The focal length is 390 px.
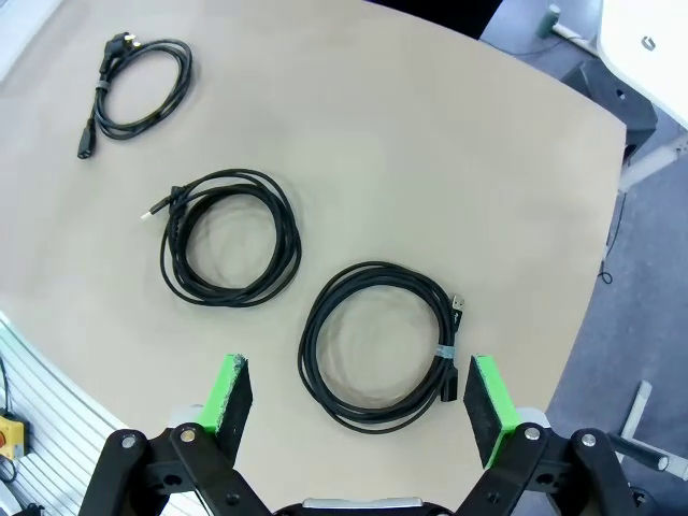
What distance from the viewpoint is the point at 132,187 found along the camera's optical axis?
0.41 m

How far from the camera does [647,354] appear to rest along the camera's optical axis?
1.18m

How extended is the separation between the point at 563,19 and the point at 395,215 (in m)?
1.84

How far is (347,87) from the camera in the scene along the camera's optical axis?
41.0 centimetres

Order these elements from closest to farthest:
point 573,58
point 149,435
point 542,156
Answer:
1. point 149,435
2. point 542,156
3. point 573,58

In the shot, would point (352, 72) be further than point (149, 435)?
Yes

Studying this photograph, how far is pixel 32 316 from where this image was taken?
0.39 m

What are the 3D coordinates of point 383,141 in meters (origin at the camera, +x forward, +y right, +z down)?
(0.398, 0.040, -0.131)

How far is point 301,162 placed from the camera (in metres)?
0.40

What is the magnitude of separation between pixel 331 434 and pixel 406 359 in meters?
0.10

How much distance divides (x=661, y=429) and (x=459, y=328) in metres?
1.55

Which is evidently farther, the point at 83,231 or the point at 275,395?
the point at 83,231

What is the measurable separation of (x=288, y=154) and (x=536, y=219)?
0.28 metres

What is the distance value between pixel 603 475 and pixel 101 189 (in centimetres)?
51.8

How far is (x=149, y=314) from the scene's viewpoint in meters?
0.38

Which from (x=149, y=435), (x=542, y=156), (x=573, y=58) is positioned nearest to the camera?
(x=149, y=435)

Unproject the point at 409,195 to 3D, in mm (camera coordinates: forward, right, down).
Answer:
(387, 64, -71)

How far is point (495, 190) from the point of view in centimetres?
38.5

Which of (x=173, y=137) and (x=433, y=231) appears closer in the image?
(x=433, y=231)

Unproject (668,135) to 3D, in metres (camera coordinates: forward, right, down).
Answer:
(1.291, 1.509, -0.604)

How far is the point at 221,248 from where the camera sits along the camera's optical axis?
1.273 ft

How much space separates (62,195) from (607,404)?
167.1 centimetres

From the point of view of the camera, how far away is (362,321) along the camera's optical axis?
1.216 feet
